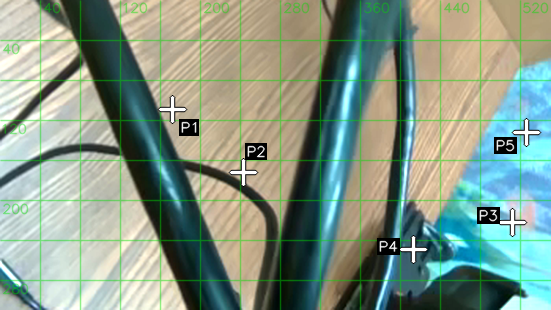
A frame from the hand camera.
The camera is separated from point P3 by 112 cm.
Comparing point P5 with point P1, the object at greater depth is point P5.
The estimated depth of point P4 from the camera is 57 cm.
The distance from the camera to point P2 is 49 cm.
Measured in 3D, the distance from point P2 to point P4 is 22 cm.
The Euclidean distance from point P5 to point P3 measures 26 cm.
